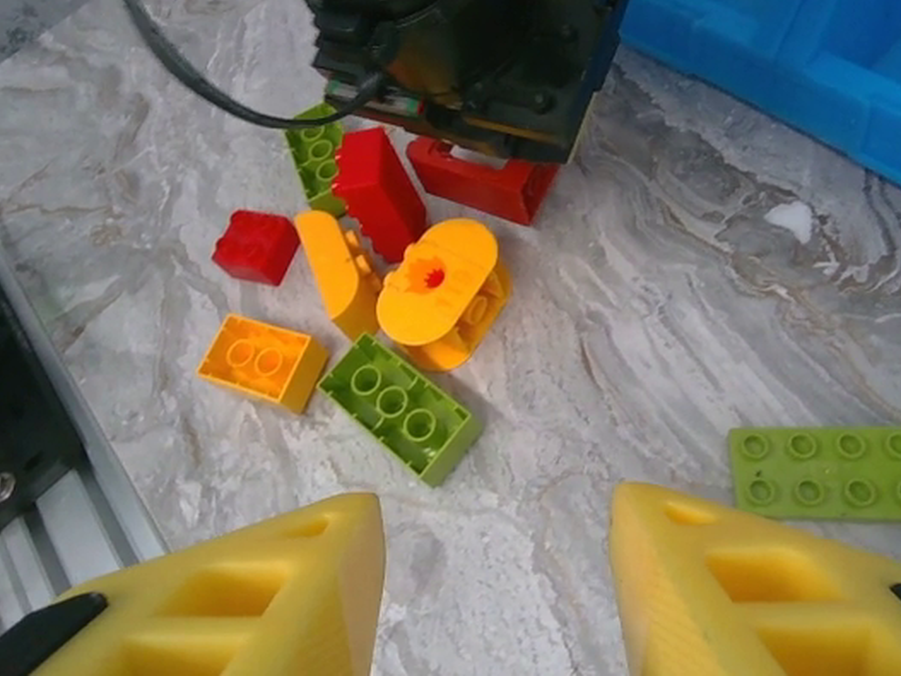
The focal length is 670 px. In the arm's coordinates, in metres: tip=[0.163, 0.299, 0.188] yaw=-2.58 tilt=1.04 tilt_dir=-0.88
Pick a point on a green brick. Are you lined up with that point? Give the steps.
Green brick: at (397, 406)
Going straight down, the gripper lands at: (606, 628)
Error right in the picture ≈ -0.078 m
Error up in the picture ≈ 0.085 m
Picture right, in the arm's axes = (cos(yaw), sin(yaw)) = (cos(-2.58), sin(-2.58)) = (-0.846, -0.533)
Picture up, in the arm's axes = (-sin(yaw), cos(yaw)) = (0.533, -0.846)
Move = error right · picture right + error up · picture up = -0.078 · (-0.846, -0.533) + 0.085 · (0.533, -0.846) = (0.111, -0.030) m
New position = tip + move = (0.163, 0.299) + (0.111, -0.030) = (0.274, 0.269) m
Distance to move = √(0.111² + (-0.030)²) = 0.115 m
Lined up (within 0.02 m)? 0.115 ≥ 0.02, so no
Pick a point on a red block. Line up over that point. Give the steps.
Red block: at (380, 189)
Going straight down, the gripper lands at: (606, 628)
Error right in the picture ≈ -0.071 m
Error up in the picture ≈ 0.161 m
Picture right, in the arm's axes = (cos(yaw), sin(yaw)) = (cos(-2.58), sin(-2.58)) = (-0.846, -0.533)
Picture up, in the arm's axes = (-sin(yaw), cos(yaw)) = (0.533, -0.846)
Move = error right · picture right + error up · picture up = -0.071 · (-0.846, -0.533) + 0.161 · (0.533, -0.846) = (0.146, -0.098) m
New position = tip + move = (0.163, 0.299) + (0.146, -0.098) = (0.309, 0.201) m
Distance to move = √(0.146² + (-0.098)²) = 0.176 m
Lined up before moving (within 0.02 m)? 0.176 ≥ 0.02, so no
